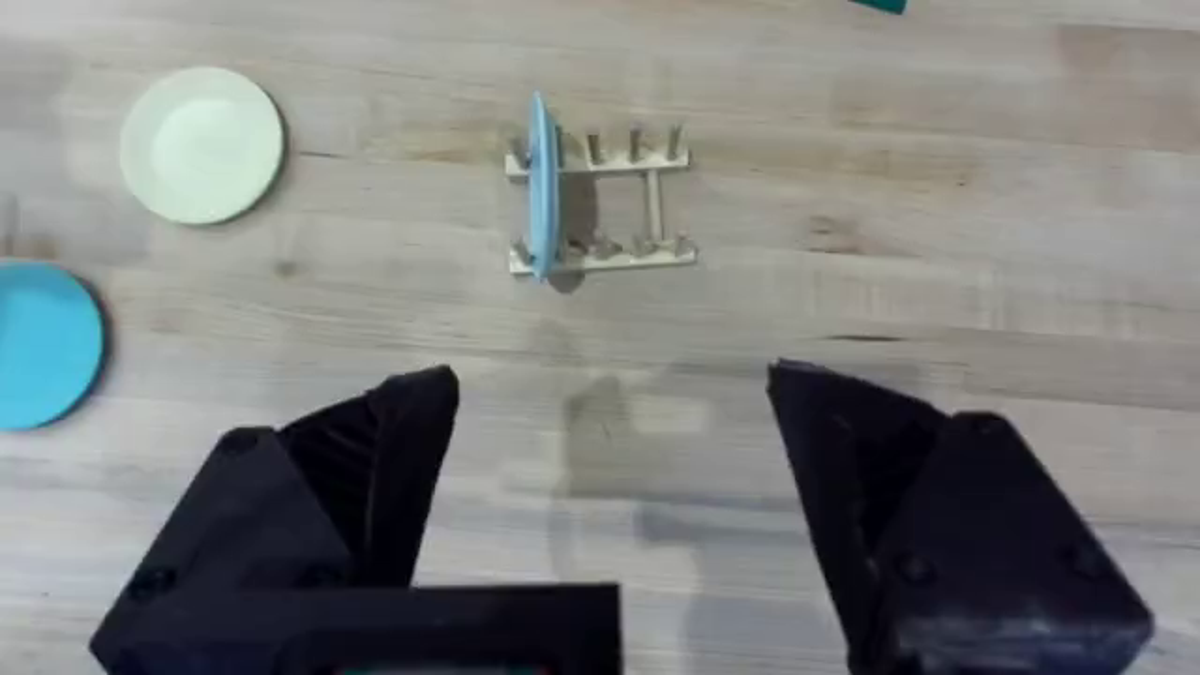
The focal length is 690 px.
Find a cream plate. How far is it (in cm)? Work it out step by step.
Position in the image: (201, 134)
Opposite edges: (120, 146), (282, 146)
Apparent size = 282 − 120 = 162 px
Actual size ≈ 11.6 cm
Distance from the camera = focal length × actual size / apparent size = 690 × 11.6 / 162 = 49.4 cm
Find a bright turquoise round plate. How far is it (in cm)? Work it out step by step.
Position in the image: (51, 325)
Opposite edges: (52, 267), (52, 420)
Apparent size = 420 − 267 = 153 px
Actual size ≈ 10.6 cm
Distance from the camera = focal length × actual size / apparent size = 690 × 10.6 / 153 = 47.8 cm
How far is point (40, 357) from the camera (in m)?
0.469
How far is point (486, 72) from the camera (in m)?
0.495
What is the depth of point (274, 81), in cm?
49.5
